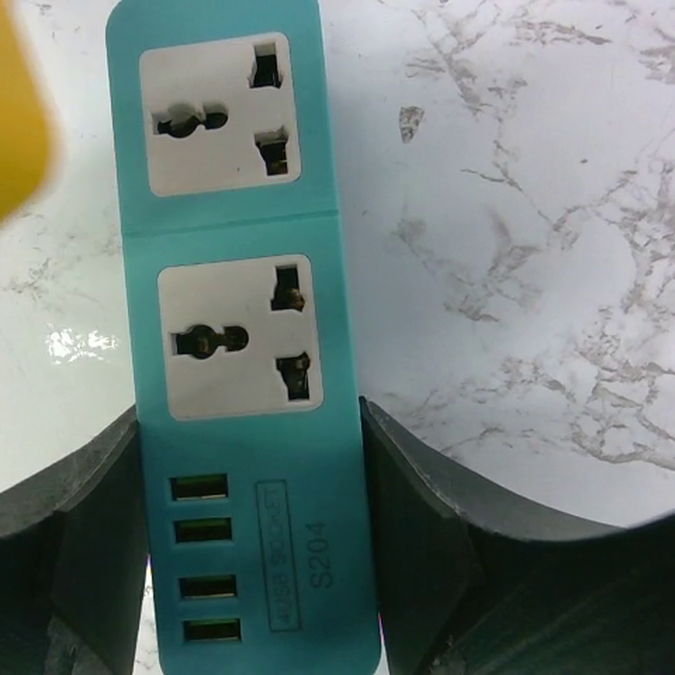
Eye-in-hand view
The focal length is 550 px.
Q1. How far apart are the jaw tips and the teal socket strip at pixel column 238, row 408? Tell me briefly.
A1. Looks like 31 mm.

